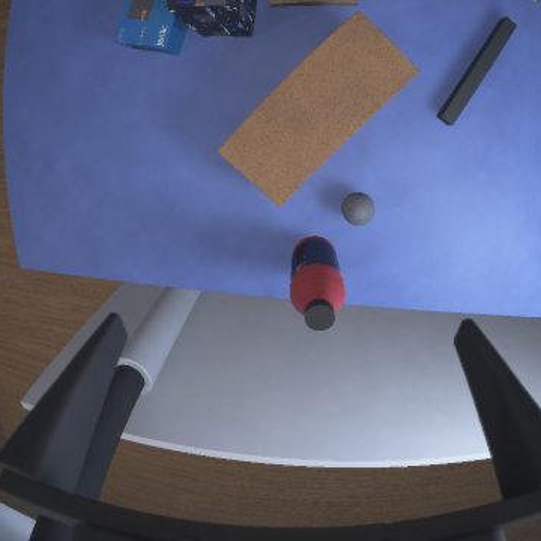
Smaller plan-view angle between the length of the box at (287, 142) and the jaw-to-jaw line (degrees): 47
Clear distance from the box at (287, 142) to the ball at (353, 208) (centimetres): 6
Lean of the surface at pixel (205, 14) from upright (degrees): 0
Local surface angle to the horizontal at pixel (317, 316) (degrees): 1
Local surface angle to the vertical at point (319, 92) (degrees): 90
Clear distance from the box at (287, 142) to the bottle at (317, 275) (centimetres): 7
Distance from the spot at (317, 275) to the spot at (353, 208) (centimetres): 10
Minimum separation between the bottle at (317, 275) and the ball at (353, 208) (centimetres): 4
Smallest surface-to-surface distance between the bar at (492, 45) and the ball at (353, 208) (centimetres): 14
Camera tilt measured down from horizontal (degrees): 65
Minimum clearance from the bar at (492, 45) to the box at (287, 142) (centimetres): 6
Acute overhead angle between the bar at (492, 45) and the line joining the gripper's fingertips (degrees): 59
